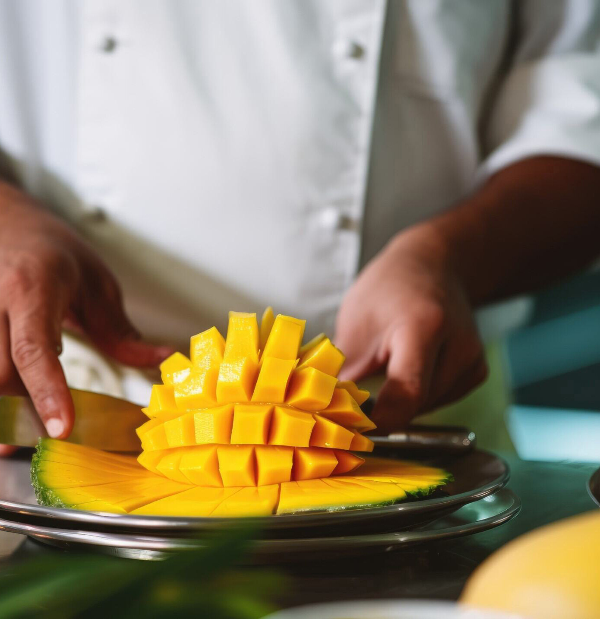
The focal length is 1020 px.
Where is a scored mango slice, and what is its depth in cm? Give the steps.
Position in the image: (214, 497)
Opposite edges: (31, 478), (446, 481)
Apparent span = sqrt((446 - 31)^2 + (481 - 478)^2) = 415 px
Real span: about 24.0 cm
Depth = focal length * real span / apparent span = 1020 * 24.0 / 415 = 59.0 cm
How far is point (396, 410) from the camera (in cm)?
72.3
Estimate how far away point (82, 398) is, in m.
0.71
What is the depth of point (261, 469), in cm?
61.1
